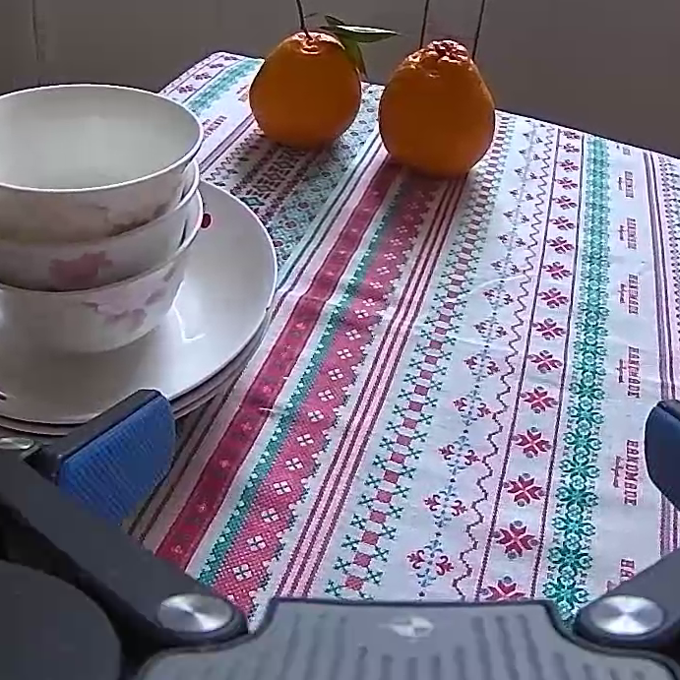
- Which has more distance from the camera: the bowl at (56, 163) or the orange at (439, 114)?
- Comparing how far the orange at (439, 114) and the bowl at (56, 163) are from the camera, the farther is the orange.
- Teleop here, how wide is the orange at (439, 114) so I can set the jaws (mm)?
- Edge to edge, the orange at (439, 114) spans 81 mm.
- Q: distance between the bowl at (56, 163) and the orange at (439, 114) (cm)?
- The 3D distance between the bowl at (56, 163) and the orange at (439, 114) comes to 25.7 cm.
